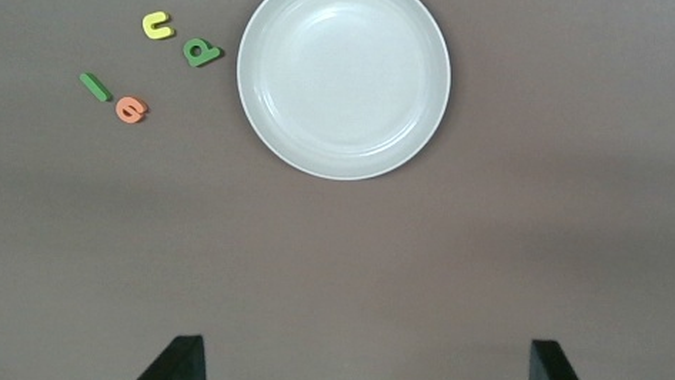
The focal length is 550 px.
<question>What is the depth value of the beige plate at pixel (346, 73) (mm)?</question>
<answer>534 mm.</answer>
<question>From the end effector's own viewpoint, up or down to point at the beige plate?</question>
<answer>Up.</answer>
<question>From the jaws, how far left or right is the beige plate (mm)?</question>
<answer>Left 46 mm.</answer>
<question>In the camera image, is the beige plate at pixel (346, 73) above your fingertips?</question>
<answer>Yes.</answer>
